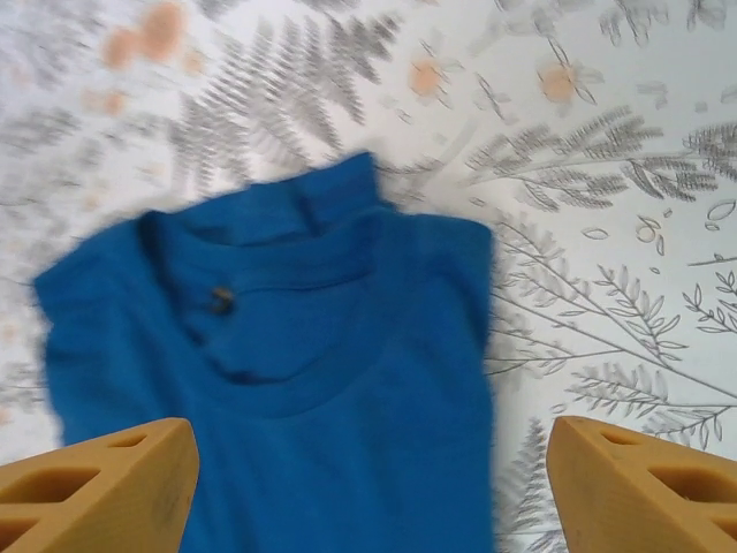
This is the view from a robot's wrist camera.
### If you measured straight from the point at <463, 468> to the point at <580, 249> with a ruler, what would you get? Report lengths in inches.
3.8 in

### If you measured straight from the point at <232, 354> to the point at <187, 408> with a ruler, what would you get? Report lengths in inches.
1.6 in

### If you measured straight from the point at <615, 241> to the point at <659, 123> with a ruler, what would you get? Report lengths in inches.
1.8 in

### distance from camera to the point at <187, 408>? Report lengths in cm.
22.7 cm

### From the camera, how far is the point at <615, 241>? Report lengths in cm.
16.8 cm

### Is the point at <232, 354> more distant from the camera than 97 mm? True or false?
True

